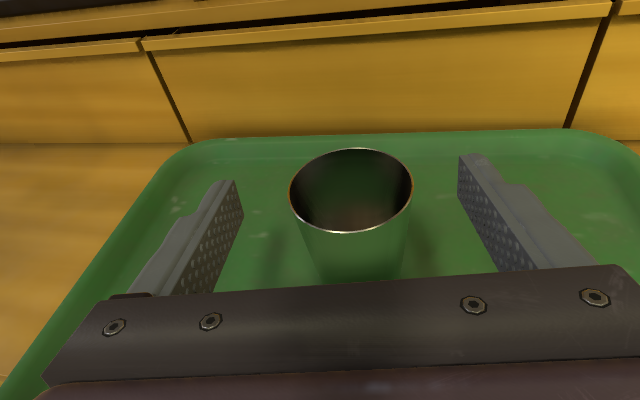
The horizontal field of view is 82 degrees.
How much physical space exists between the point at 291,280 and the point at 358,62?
0.659 feet

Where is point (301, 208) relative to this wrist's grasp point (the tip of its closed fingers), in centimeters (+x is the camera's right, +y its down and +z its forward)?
(-2.3, 1.1, 7.8)

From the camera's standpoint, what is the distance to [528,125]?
1.127ft

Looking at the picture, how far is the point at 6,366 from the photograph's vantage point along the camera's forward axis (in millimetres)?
264

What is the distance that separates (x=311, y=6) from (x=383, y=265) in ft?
0.731

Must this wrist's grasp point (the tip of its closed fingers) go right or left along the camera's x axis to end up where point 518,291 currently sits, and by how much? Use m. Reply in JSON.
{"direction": "right", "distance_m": 0.026}

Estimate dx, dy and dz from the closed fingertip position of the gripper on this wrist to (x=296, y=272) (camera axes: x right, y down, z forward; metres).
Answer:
(-0.029, 0.061, 0.119)

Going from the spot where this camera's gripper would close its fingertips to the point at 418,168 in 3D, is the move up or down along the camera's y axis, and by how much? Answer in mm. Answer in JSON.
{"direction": "up", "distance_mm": 24}

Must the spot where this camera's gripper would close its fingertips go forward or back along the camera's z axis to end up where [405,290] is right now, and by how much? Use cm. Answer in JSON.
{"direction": "back", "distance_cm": 9.0}

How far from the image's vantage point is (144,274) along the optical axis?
111 millimetres

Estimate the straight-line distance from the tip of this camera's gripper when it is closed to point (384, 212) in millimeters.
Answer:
108

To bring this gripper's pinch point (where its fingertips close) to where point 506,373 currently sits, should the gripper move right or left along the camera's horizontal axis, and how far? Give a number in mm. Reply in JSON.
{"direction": "right", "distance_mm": 17}

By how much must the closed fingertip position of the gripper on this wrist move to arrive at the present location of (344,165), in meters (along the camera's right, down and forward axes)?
(0.006, -0.018, 0.087)

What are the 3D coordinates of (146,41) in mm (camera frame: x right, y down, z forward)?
(-165, -151, 350)

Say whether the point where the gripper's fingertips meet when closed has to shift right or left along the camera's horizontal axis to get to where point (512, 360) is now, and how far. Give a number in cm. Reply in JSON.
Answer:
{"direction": "right", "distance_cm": 2.0}

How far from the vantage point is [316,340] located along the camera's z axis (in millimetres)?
66

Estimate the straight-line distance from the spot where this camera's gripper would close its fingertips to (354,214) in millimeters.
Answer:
117

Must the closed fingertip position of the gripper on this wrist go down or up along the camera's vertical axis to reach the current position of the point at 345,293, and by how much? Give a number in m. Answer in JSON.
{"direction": "down", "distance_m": 0.025}

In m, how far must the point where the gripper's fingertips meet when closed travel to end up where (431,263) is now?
0.138

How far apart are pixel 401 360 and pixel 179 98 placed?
401 millimetres
